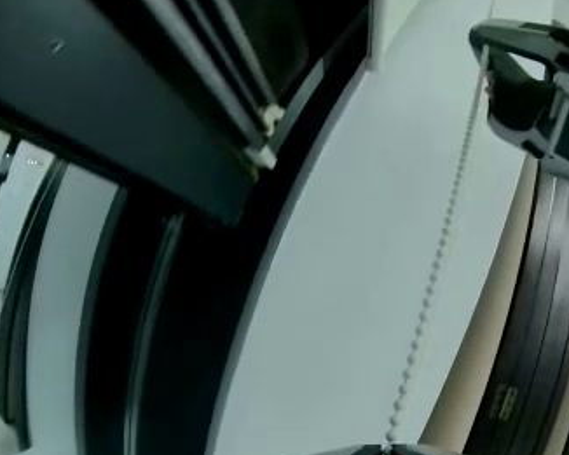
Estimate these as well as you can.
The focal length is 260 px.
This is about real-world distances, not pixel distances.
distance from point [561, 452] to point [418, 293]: 53.9 centimeters
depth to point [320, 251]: 30.4 centimeters
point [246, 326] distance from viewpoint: 29.8 centimeters
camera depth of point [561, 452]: 19.8 centimeters
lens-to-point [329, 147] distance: 33.8 centimeters
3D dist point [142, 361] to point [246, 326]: 15.1 centimeters
